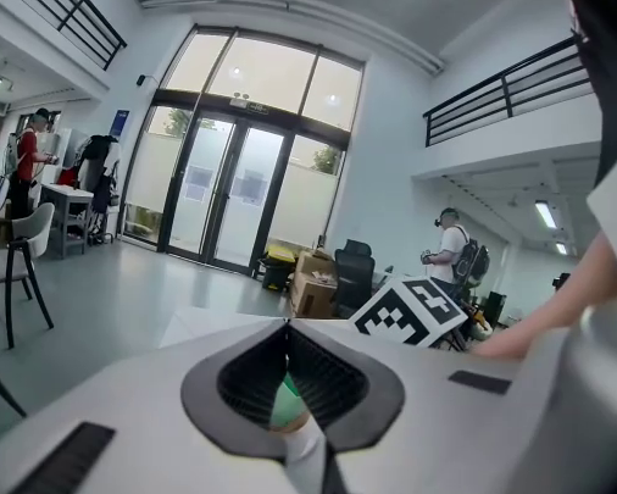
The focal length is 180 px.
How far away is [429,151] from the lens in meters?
2.534

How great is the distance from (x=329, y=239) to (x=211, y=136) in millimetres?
2510

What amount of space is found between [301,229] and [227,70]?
123.93 inches

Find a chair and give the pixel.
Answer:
(14, 266)

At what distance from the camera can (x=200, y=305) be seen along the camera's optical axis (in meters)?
1.684

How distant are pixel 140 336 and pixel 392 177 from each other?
3.661 meters

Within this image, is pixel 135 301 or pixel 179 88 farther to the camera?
pixel 179 88

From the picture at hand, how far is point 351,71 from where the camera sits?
2.618 metres

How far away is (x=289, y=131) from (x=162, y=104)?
2.300 metres

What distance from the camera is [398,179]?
283.0 cm

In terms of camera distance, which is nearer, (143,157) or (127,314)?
(127,314)

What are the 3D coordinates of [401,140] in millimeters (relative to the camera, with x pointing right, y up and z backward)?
(1652, 1779, -2734)

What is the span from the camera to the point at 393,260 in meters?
3.007

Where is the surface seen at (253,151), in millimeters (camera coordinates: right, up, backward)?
(-849, 1492, -2559)

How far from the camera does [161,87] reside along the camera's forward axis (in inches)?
73.92

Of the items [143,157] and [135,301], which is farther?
[143,157]

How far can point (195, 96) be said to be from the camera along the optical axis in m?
2.089

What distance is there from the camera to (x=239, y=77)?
88.03 inches
